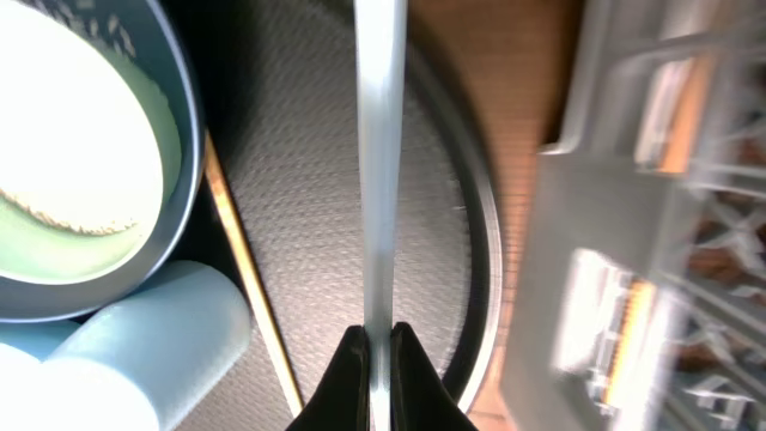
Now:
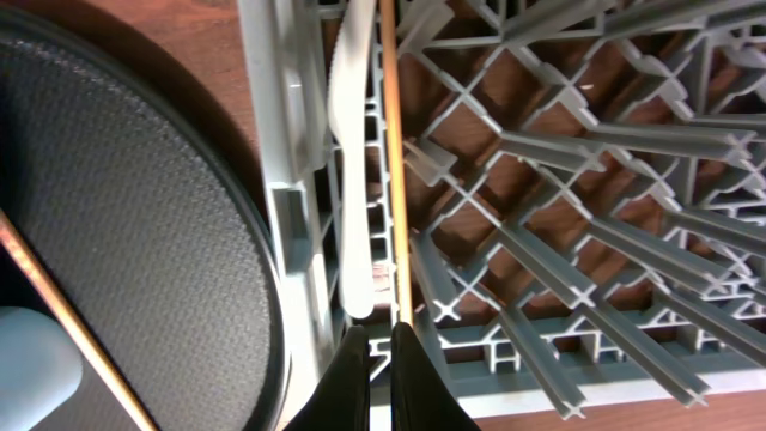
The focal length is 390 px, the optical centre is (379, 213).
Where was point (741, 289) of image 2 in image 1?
out of view
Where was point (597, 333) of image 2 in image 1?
out of view
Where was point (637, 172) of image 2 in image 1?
out of view
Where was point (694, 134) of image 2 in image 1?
out of view
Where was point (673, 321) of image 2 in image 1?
out of view
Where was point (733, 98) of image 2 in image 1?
out of view
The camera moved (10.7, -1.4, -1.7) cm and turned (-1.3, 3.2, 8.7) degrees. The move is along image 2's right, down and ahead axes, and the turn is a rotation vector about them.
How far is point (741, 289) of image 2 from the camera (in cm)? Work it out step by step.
Match in image 1: out of view, so can't triangulate
Depth by eye ≈ 24.6 cm
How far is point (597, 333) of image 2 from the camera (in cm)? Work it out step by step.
Match in image 1: out of view, so can't triangulate
Depth by eye ≈ 24.5 cm
